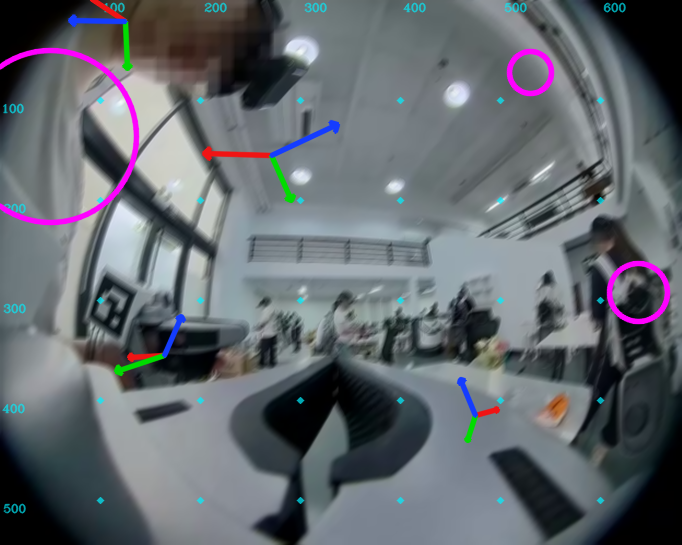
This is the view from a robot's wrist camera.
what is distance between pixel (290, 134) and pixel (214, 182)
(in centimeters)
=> approx 217 centimeters
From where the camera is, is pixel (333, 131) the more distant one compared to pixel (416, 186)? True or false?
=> false
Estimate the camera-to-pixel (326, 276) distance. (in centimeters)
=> Roughly 466 centimeters.
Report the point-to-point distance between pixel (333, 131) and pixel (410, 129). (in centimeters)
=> Close to 211 centimeters.
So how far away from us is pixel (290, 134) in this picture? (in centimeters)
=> The depth is 316 centimeters.
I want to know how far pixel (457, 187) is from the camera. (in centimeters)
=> I'd estimate 553 centimeters.
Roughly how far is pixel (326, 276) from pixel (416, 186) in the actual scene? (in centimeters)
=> 502 centimeters or so.
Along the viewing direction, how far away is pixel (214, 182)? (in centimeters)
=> The depth is 317 centimeters.
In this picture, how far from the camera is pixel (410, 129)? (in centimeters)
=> Looks like 354 centimeters.
